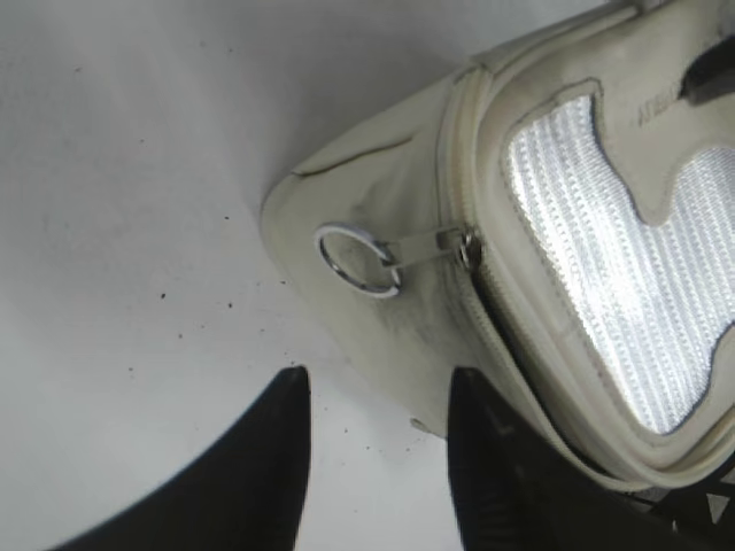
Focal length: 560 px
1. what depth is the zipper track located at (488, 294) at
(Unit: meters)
0.144 m
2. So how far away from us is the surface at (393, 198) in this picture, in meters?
0.160 m
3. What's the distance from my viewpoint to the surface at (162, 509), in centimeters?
6.9 cm
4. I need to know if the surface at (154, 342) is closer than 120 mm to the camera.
No
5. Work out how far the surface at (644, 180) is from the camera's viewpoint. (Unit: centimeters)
17.3 cm
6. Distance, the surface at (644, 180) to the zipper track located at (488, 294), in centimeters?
6.8 cm
